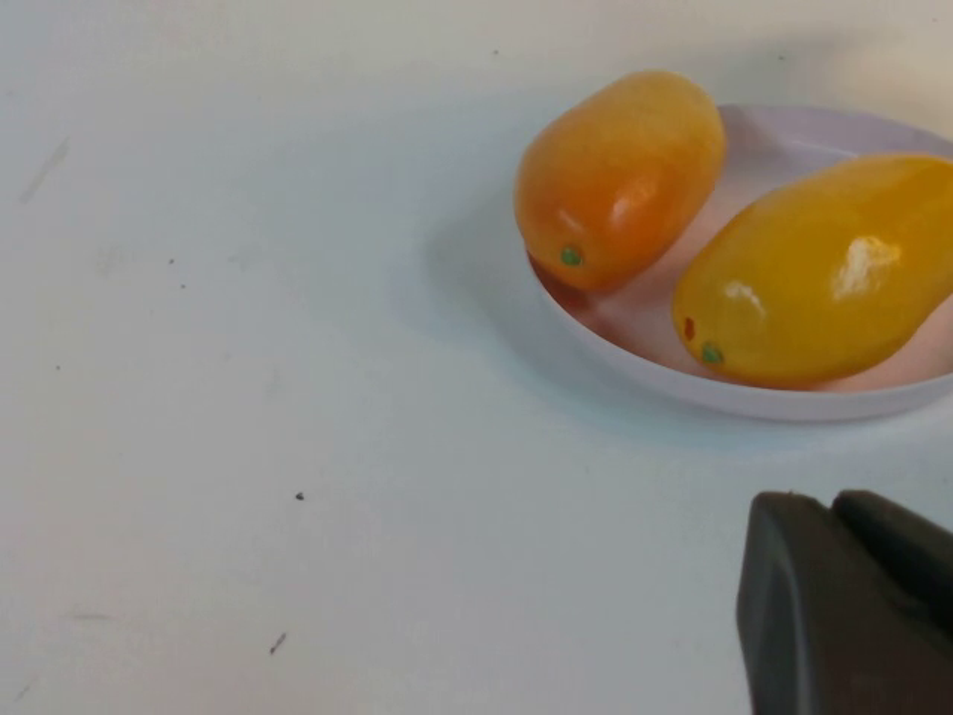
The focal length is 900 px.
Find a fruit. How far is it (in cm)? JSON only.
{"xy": [614, 179], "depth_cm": 30.0}
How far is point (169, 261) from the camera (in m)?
0.394
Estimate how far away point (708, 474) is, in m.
0.272
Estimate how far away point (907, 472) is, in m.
0.265
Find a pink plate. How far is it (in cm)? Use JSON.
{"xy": [779, 145], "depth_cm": 39.6}
